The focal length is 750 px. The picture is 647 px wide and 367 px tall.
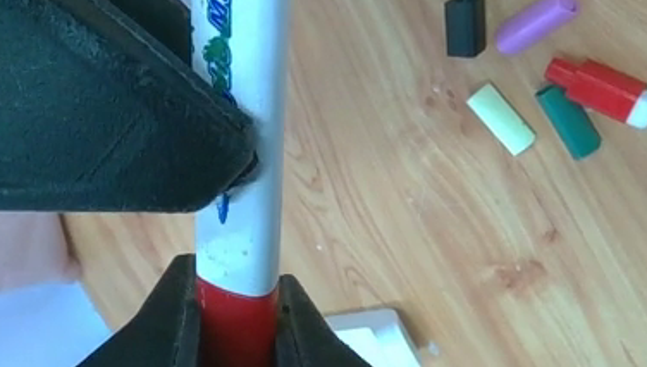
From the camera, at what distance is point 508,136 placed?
1.032 ft

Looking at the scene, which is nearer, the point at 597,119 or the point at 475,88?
the point at 597,119

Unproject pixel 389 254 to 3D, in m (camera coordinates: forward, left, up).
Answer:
(0.400, -0.034, -0.037)

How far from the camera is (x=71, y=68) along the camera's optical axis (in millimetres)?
84

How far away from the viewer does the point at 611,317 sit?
1.116 feet

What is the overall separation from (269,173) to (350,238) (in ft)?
1.035

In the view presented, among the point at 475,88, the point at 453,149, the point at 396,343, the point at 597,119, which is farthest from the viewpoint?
the point at 396,343

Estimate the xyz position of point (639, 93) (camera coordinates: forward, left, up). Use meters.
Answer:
(0.276, -0.111, 0.032)

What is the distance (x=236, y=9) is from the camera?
0.089 metres

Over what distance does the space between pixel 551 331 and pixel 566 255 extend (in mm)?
45

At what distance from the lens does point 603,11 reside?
0.913ft

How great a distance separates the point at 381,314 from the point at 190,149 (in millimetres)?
340

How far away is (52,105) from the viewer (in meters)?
0.086

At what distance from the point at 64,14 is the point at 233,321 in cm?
5.0

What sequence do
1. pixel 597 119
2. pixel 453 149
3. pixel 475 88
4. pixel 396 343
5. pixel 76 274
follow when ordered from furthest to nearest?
pixel 76 274, pixel 396 343, pixel 453 149, pixel 475 88, pixel 597 119

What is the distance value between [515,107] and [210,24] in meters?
0.245

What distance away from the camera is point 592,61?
0.947 feet

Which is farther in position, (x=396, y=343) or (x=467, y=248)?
(x=396, y=343)

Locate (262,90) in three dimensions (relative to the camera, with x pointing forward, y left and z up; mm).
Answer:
(94, 8, 12)

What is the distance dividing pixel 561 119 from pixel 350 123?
0.357 feet

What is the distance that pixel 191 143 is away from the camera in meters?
0.088

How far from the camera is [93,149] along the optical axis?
0.290 feet

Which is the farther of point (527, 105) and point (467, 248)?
point (467, 248)
